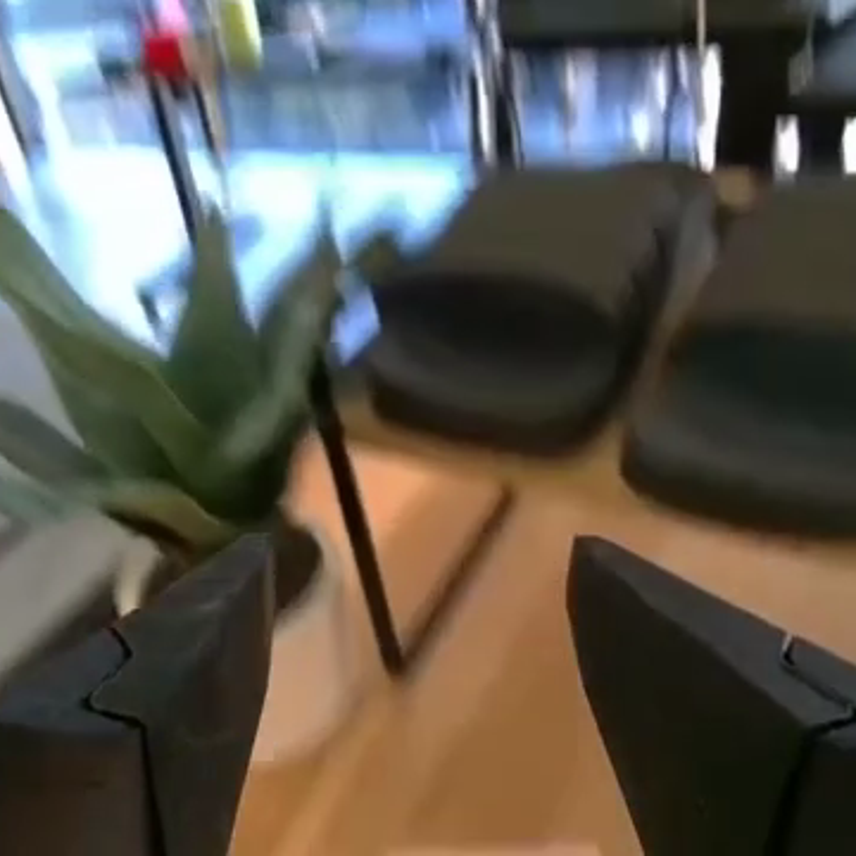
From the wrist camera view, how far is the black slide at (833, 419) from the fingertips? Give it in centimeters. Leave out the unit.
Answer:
15.4
